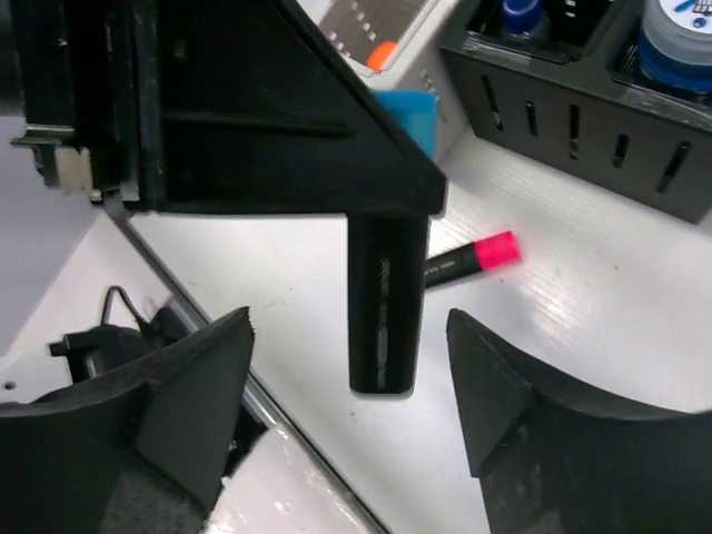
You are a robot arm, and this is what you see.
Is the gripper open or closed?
The gripper is open, with a clear gap between its two dark fingers.
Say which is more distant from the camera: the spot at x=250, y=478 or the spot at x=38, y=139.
The spot at x=250, y=478
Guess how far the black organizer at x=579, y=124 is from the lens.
0.274m
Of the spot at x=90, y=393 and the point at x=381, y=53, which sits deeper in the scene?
The point at x=381, y=53
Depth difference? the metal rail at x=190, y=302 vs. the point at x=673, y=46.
0.299m
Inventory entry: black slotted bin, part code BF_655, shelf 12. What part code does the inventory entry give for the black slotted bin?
The part code given is BF_655.
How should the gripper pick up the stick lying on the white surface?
Line the fingers up across the stick's narrow width and close them gently around its body so that it doesn't roll away.
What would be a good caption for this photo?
A robot gripper's view of a white work surface with a marker-like stick lying on it and containers nearby.
